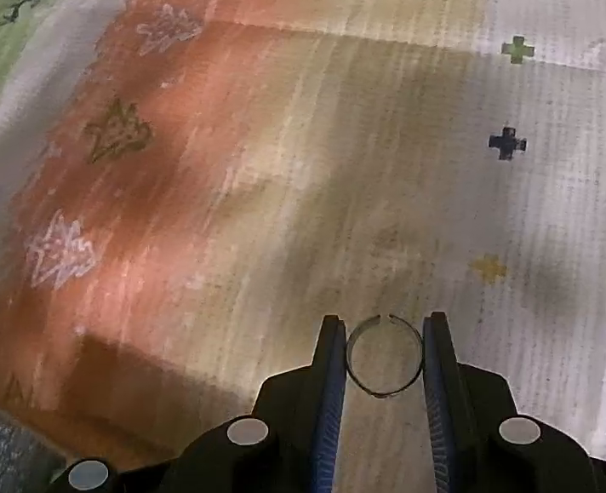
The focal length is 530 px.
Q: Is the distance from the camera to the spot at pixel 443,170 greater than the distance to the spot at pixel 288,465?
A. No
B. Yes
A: B
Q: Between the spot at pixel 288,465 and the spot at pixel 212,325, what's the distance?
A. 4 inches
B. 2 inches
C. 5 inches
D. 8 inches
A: C
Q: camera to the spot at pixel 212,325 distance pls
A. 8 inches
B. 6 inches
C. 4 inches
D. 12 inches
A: A
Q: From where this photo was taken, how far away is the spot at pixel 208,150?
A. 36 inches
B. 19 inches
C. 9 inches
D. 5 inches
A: C
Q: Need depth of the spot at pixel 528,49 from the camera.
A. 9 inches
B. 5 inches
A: A
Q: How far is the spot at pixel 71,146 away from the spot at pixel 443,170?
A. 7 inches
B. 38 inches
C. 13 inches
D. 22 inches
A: A
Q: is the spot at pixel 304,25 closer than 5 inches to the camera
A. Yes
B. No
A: B
